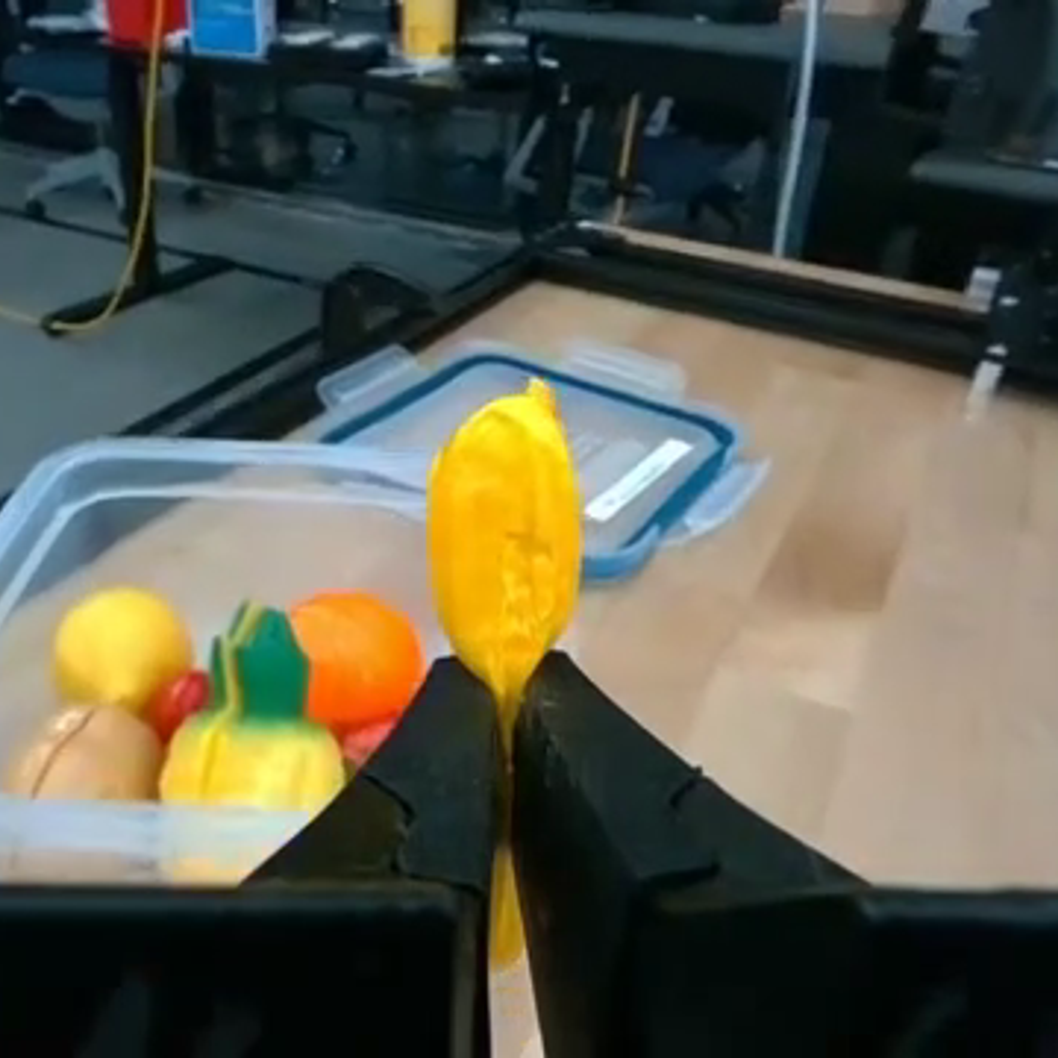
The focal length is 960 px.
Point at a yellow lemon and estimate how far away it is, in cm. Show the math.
Position in the image: (124, 645)
Edge pixels: (57, 637), (190, 659)
Size in the image = √((190 − 57)² + (659 − 637)²) = 135 px
Real size ≈ 4.0 cm
Distance = focal length × real size ÷ size in the image = 960 × 4.0 ÷ 135 = 28.4 cm
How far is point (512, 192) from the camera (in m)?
3.457
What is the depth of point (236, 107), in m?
3.916
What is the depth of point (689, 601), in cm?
38.2
